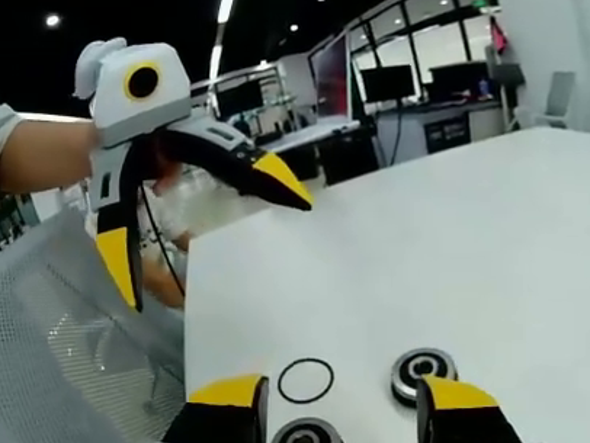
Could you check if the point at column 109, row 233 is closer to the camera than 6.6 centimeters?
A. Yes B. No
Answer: B
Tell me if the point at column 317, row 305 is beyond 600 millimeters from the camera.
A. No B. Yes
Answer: A
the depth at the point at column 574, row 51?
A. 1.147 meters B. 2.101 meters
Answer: A
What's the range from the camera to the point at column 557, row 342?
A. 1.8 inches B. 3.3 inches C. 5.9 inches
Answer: C
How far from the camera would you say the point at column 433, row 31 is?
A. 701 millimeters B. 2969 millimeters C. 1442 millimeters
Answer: B
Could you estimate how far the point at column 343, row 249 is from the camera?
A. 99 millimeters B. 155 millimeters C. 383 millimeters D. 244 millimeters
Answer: C
